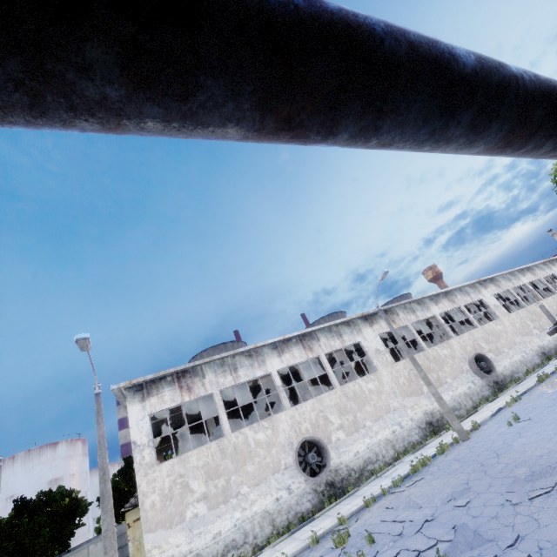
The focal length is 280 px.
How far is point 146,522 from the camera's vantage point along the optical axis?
43.3 ft

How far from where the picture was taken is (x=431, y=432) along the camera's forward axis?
1909cm

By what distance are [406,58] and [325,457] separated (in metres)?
19.6

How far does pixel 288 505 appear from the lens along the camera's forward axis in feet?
49.5

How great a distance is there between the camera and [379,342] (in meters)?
23.3

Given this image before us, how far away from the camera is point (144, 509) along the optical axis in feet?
44.1

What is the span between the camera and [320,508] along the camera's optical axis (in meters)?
15.4

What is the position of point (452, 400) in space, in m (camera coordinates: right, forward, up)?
(13.64, 21.88, -9.60)

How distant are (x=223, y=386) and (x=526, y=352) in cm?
2975

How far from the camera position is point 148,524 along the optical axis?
13.2 meters

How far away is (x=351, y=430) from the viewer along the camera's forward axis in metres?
18.4

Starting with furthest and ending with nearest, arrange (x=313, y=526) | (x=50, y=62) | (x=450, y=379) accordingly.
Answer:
(x=450, y=379) > (x=313, y=526) > (x=50, y=62)

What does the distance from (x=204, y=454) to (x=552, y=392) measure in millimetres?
20425

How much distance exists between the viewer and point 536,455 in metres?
9.71

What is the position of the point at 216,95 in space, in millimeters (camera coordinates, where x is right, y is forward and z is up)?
(-227, 1017, 669)

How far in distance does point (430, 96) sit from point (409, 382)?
24220 mm

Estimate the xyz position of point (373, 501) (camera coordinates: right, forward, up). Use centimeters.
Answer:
(438, 1280, -1026)

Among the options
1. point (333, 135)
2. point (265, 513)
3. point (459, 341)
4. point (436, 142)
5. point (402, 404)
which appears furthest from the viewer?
point (459, 341)

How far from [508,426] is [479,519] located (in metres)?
8.87

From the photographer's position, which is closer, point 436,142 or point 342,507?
point 436,142

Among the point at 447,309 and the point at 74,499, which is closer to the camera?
the point at 447,309

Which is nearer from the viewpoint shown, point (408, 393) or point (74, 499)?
point (408, 393)

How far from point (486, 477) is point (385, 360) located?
1255 centimetres
